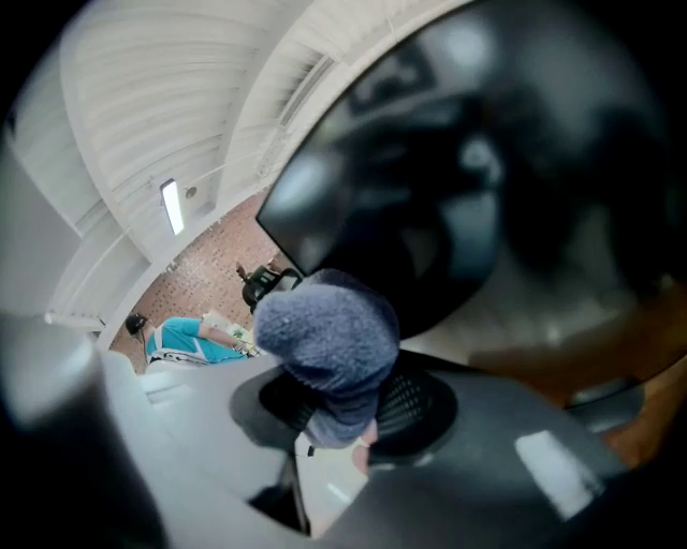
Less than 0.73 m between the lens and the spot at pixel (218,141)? no
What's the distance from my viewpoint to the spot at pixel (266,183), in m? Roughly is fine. 3.5 m
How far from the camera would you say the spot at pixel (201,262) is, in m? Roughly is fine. 2.4 m
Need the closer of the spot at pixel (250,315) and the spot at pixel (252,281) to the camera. the spot at pixel (252,281)
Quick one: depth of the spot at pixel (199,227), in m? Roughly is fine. 2.4 m
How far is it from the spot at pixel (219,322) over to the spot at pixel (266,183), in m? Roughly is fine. 3.3 m
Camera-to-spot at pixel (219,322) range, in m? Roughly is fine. 2.1 m
